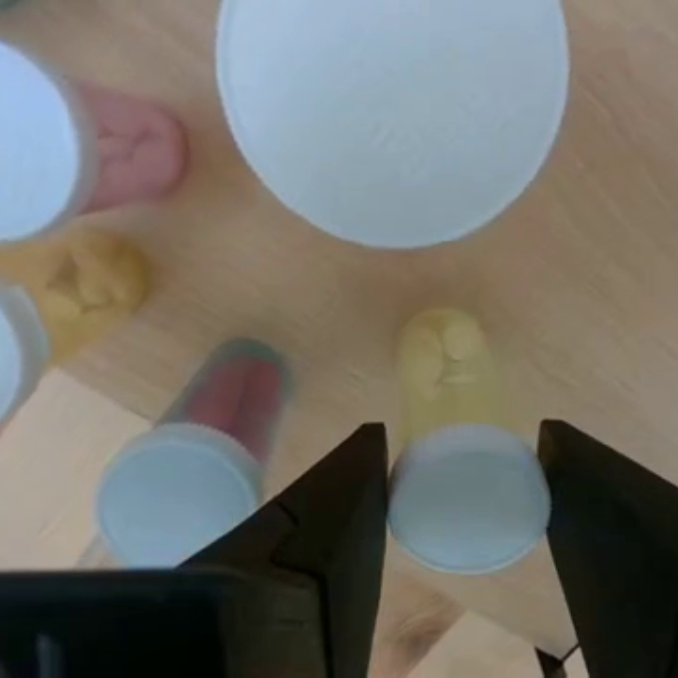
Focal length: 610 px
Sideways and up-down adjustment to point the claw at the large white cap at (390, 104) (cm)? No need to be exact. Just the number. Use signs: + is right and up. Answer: -1, 6
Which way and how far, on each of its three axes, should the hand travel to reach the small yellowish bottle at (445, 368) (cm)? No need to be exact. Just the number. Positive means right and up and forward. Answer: 0, 1, 2
